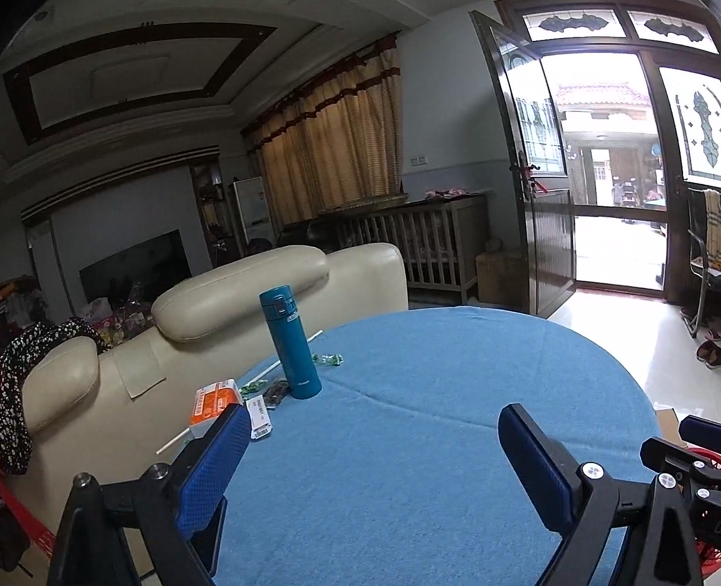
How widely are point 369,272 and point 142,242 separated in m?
4.066

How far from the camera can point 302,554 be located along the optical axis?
0.255m

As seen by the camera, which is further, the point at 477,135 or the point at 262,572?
the point at 477,135

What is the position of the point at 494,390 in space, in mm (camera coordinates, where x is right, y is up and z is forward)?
(233, -167, 479)

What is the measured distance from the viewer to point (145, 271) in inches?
137.53

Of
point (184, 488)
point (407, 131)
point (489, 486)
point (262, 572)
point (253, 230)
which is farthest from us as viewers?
point (253, 230)

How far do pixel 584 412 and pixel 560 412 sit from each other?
42 millimetres

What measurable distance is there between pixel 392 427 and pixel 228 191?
4.899 meters

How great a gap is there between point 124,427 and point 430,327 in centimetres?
81.2

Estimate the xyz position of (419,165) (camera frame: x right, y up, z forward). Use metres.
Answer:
(0.566, 1.276, 2.823)

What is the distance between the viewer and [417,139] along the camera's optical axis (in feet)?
8.927

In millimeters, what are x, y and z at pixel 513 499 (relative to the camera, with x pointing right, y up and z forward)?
(180, -241, 268)

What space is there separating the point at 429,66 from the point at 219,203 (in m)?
3.667

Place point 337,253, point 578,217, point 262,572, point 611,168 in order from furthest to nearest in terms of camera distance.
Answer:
point 578,217
point 611,168
point 337,253
point 262,572

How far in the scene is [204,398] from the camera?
1.653 feet

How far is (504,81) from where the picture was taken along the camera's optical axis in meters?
1.312

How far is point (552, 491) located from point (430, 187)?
3.047 meters

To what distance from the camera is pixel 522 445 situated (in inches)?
3.29

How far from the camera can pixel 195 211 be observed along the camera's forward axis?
4151 mm

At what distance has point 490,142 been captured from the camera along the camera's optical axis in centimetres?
223.9

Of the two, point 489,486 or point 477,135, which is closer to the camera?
point 489,486

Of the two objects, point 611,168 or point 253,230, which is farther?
point 253,230

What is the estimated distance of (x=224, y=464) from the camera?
3.34 inches
